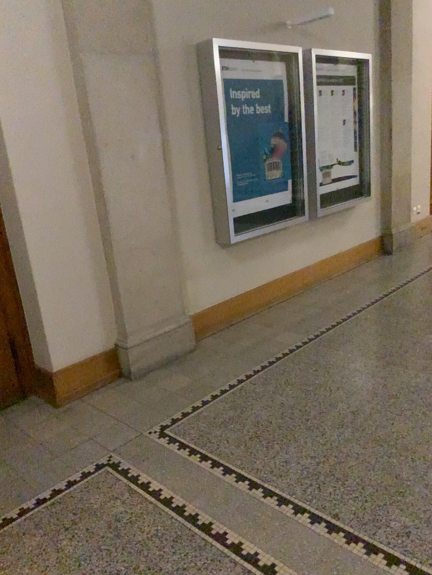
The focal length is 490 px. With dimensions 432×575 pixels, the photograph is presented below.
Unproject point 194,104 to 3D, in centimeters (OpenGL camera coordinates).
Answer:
(-16, 137, -361)

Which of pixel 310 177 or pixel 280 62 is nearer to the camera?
pixel 280 62

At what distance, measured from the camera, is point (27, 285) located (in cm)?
300

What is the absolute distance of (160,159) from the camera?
10.8 ft

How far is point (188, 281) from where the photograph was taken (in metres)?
3.83

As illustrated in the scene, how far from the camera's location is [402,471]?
85.8 inches

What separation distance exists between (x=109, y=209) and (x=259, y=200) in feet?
5.01

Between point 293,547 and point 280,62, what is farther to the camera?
point 280,62

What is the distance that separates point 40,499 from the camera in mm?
2227

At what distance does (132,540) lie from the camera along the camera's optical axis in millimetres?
1957

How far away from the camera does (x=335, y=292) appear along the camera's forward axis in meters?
4.70

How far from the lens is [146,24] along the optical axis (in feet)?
10.2

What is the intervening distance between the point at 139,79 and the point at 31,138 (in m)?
0.81

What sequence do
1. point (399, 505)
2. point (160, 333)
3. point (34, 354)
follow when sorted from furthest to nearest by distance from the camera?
point (160, 333) → point (34, 354) → point (399, 505)

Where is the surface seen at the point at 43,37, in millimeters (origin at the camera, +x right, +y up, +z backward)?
(-971, 1407, -2718)

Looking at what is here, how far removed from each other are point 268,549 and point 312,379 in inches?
53.5

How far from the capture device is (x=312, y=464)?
7.49 ft

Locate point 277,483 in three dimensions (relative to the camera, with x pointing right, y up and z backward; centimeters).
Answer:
(28, -88, -219)

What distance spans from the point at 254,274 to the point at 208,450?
85.4 inches

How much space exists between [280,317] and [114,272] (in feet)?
5.29

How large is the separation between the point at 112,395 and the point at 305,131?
2.87 meters

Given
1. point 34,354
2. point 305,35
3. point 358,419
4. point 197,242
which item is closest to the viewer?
point 358,419

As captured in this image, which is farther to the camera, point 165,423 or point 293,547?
point 165,423
